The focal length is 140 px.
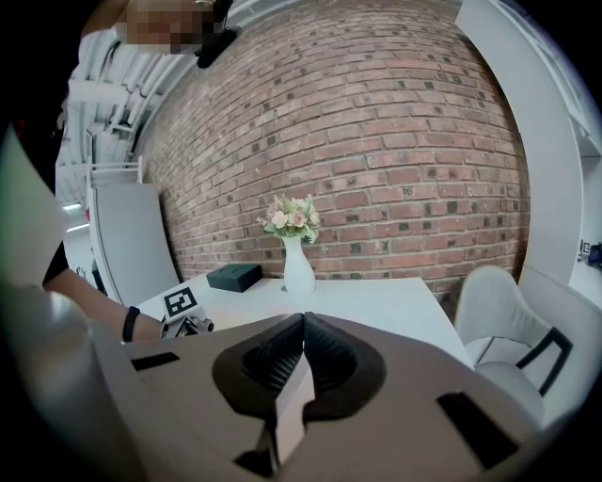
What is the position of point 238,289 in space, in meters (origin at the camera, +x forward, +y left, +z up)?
(0.555, 0.271, -0.198)

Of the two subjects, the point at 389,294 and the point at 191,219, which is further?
the point at 191,219

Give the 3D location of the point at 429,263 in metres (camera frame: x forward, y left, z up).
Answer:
(0.428, -0.474, -0.078)

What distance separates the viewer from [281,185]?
1.808ft

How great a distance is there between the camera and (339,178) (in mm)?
473

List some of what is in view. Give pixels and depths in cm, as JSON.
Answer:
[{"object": "brick wall", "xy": [377, 141], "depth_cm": 39.7}]

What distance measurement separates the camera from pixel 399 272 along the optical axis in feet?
1.563

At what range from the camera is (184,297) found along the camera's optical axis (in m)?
0.199

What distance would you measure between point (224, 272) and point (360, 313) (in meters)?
0.607

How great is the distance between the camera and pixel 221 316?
1.348ft

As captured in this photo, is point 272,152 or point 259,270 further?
point 259,270

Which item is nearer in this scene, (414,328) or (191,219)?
(414,328)

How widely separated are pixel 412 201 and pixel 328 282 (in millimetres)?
426

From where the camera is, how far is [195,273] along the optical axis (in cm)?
96.2

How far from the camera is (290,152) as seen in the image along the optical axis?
0.505 metres

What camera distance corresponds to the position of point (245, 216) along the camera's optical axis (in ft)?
2.133

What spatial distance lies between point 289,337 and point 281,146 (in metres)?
0.626

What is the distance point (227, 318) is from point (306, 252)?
380 millimetres
